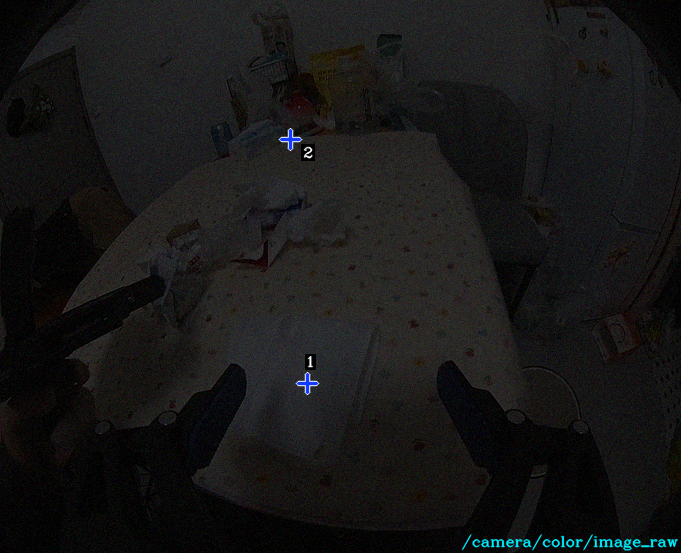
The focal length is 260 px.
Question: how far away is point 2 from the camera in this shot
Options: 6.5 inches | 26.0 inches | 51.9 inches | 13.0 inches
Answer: 26.0 inches

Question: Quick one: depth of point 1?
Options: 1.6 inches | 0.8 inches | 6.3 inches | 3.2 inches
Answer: 6.3 inches

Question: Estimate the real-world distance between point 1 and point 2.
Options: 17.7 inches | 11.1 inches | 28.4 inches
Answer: 28.4 inches

